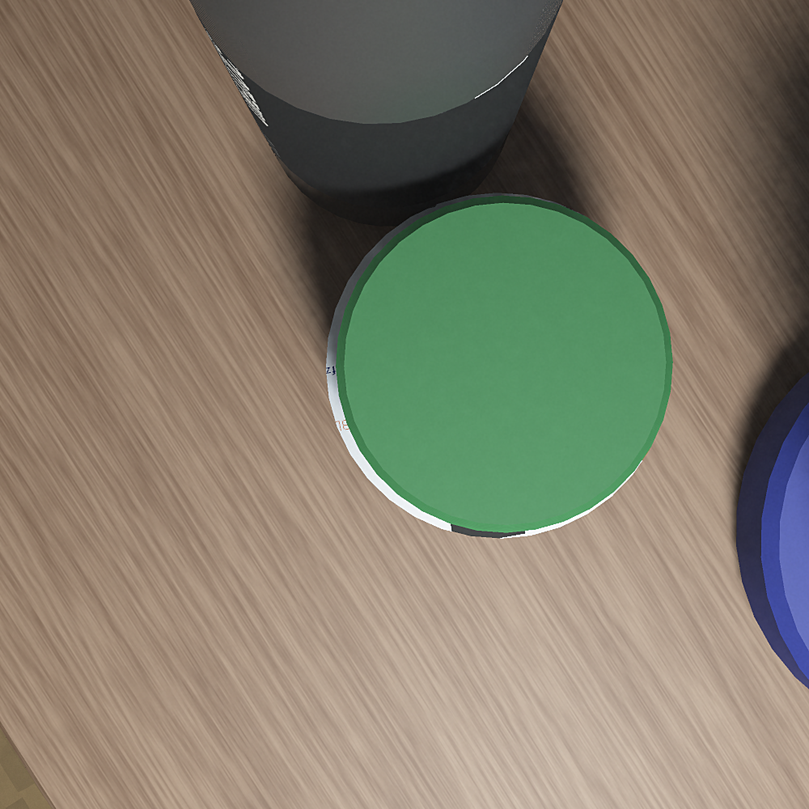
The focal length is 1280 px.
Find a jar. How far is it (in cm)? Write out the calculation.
Position in the image: (499, 365)
Edges: (377, 487), (620, 243)
Size in pixels = √((620 − 377)² + (487 − 243)²) = 344 px
Real size ≈ 8.3 cm
Depth = focal length × real size / size in pixels = 1280 × 8.3 / 344 = 30.9 cm
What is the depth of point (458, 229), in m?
0.295
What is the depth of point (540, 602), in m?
0.392
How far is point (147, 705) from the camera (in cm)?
39.2
